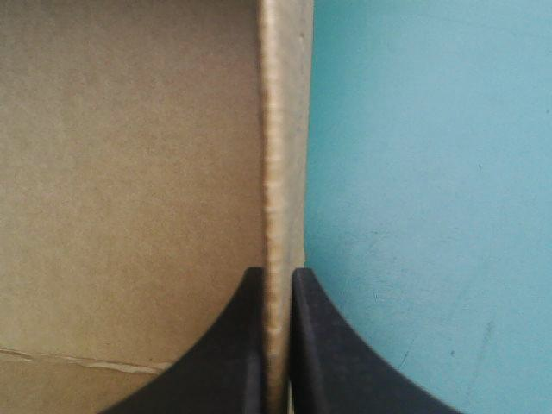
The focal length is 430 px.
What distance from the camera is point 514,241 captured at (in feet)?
1.250

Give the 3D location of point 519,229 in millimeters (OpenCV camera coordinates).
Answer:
(218, 38, 384)

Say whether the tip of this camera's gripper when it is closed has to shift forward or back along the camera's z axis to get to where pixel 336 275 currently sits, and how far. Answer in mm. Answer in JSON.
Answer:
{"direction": "forward", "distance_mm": 274}

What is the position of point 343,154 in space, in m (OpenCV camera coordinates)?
(0.070, -0.033, 0.436)

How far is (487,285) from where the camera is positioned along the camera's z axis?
0.373m

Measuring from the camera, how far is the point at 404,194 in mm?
412

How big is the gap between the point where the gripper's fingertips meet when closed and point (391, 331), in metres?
0.286

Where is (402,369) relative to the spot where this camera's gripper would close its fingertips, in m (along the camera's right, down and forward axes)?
(0.106, 0.122, 0.239)

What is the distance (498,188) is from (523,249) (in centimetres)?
5.9

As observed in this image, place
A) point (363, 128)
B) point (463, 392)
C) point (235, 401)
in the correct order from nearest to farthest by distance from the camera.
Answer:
point (235, 401) → point (463, 392) → point (363, 128)

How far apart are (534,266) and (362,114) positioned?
0.210 m

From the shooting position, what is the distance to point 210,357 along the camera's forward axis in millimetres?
75

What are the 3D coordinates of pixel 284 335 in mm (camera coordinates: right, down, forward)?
(2, 34, 99)

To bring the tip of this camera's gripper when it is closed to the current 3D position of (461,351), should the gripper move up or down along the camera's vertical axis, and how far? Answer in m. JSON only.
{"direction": "down", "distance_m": 0.105}

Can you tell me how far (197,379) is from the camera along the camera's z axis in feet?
0.222

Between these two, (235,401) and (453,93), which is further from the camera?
(453,93)

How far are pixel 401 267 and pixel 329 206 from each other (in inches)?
3.46

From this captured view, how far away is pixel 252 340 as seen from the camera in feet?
0.267

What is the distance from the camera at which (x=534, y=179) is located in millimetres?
396

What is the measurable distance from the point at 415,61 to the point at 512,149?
5.27 inches

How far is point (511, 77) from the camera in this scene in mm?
434

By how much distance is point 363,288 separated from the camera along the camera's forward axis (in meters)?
0.389

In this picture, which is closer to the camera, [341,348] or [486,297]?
[341,348]

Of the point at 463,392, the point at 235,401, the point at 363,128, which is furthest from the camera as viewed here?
the point at 363,128

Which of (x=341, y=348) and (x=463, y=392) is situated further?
(x=463, y=392)

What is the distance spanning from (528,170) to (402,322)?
18.4cm

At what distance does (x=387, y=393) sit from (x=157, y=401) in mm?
34
